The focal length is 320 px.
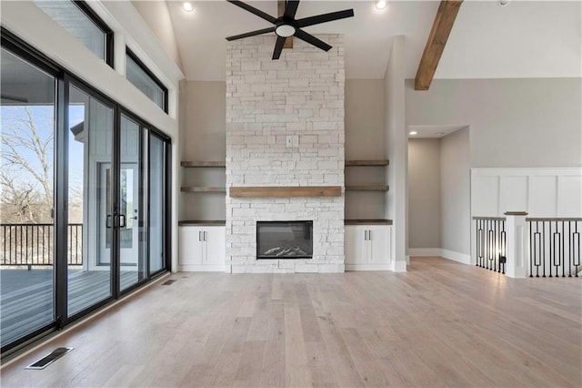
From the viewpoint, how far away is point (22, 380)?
2.01 meters

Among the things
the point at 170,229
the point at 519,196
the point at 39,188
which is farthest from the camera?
the point at 519,196

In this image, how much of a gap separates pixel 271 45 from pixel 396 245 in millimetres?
4072

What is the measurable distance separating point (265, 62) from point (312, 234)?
10.2ft

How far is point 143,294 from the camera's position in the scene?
406cm

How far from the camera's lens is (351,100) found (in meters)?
6.42

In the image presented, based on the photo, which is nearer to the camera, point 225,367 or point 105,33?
point 225,367

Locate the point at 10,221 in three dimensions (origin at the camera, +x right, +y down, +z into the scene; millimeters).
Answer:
(-2045, 202, 2355)

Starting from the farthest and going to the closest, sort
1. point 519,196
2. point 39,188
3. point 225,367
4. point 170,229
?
point 519,196, point 170,229, point 39,188, point 225,367

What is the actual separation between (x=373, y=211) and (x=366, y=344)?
13.1 feet

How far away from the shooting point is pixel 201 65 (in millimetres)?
6043

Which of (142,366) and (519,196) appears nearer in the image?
(142,366)

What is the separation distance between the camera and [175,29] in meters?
5.50

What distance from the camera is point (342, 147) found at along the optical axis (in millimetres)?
5621

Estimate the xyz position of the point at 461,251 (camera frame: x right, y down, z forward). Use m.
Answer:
(3.48, 1.18, 6.59)

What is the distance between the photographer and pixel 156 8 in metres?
4.69

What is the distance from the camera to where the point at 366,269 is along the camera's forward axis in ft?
18.5

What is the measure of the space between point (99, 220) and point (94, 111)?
1147mm

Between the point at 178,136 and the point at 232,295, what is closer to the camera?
the point at 232,295

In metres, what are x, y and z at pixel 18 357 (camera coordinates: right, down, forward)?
(-1.91, 1.14, 2.27)

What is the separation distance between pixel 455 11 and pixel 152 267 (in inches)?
240

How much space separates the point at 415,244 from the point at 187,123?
5.53 metres

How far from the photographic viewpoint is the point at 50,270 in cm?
272
